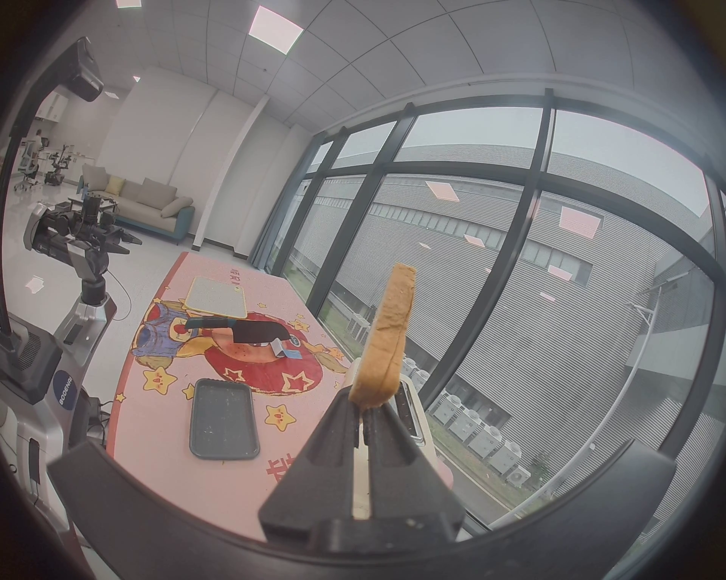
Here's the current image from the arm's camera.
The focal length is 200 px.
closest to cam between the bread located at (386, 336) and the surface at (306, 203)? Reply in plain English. Of the surface at (306, 203) and the bread located at (386, 336), the one nearer the lens is the bread located at (386, 336).
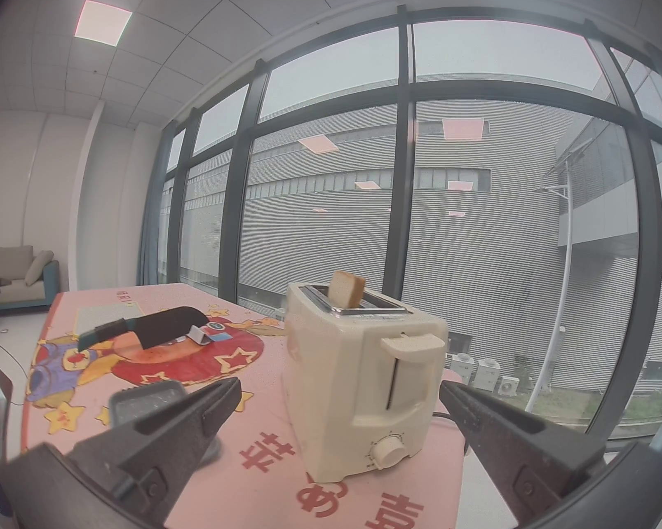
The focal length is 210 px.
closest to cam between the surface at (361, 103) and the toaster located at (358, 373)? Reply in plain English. Of the toaster located at (358, 373) and the surface at (361, 103), the one nearer the lens is the toaster located at (358, 373).
